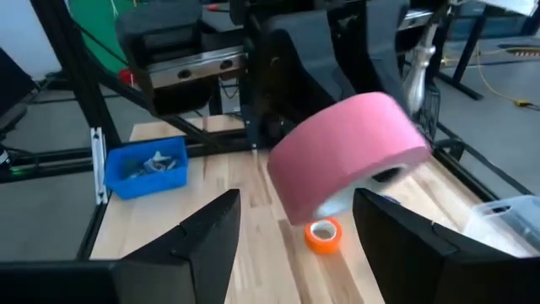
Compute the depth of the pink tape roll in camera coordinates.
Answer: 88 mm
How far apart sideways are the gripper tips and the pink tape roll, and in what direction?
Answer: right 16 mm
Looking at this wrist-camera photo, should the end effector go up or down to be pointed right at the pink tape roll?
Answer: up
